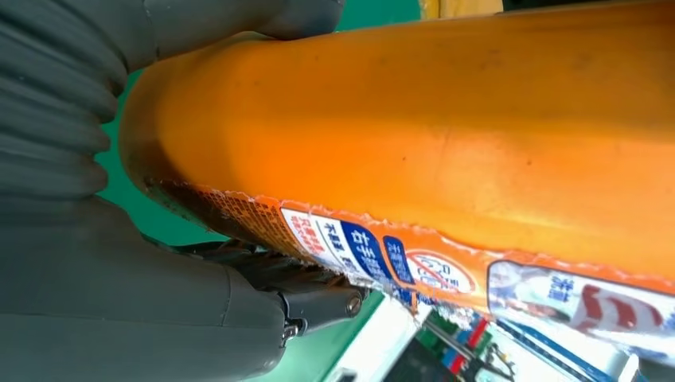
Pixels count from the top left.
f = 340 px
What depth would a depth sensor at the camera report for the surface at x=301, y=342? [meters] A rough figure will do.
Answer:
0.57
